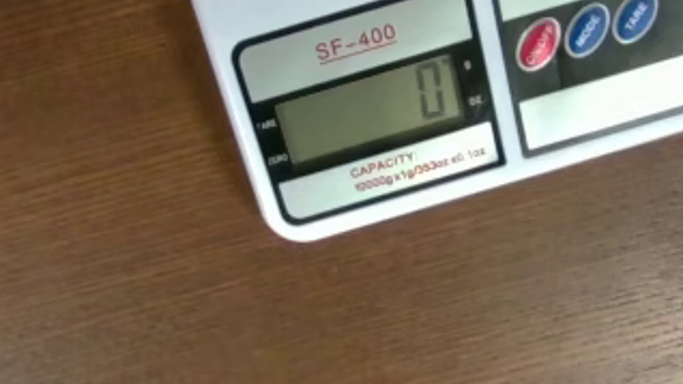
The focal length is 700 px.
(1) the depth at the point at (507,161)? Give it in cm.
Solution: Approximately 20.9 cm
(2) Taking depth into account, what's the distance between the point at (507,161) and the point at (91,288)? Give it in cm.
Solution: Approximately 13.7 cm
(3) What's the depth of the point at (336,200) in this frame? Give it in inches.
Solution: Approximately 8.1 in
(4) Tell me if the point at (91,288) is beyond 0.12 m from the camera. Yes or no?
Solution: Yes
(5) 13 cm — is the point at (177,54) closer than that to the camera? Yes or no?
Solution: No
